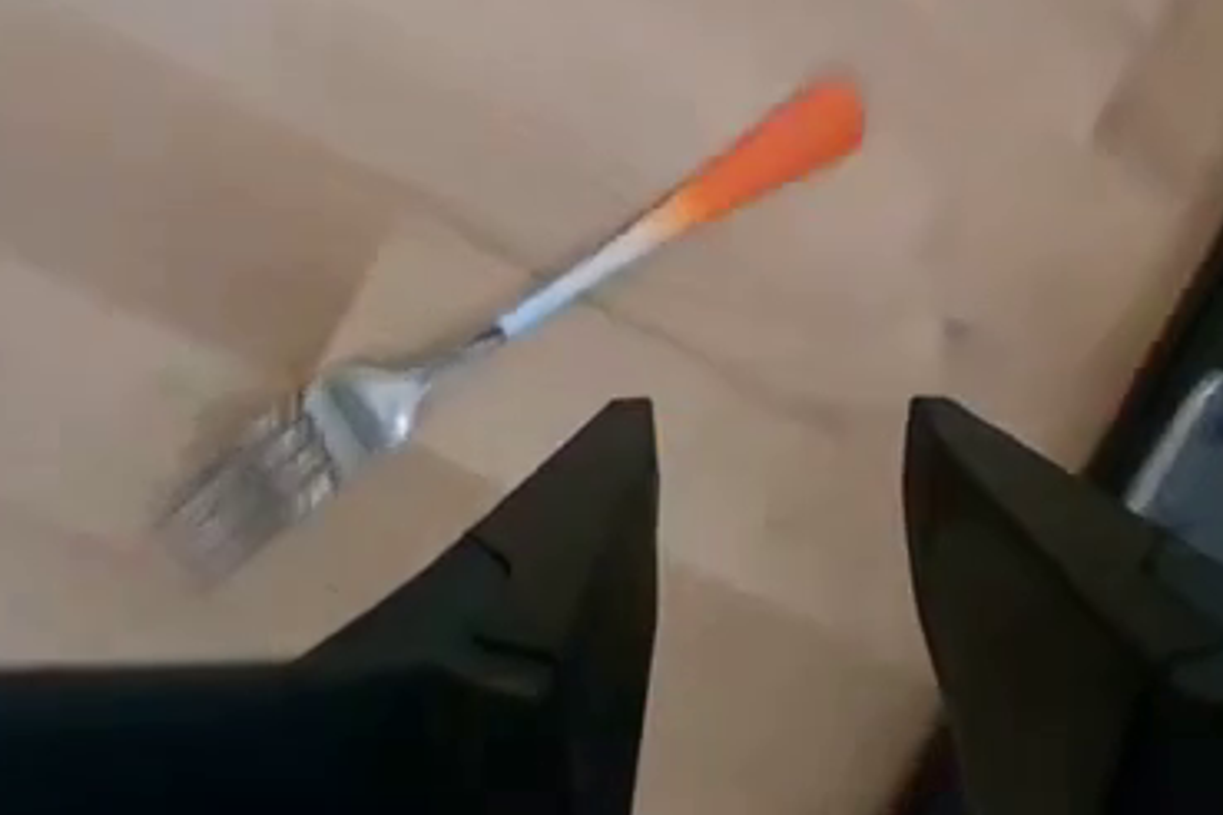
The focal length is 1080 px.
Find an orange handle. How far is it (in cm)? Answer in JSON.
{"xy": [810, 130], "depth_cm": 24.5}
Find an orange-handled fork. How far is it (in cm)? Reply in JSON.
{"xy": [316, 438], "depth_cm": 22.9}
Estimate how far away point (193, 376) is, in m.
0.22
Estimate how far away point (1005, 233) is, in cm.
26.2
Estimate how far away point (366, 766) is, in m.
0.04
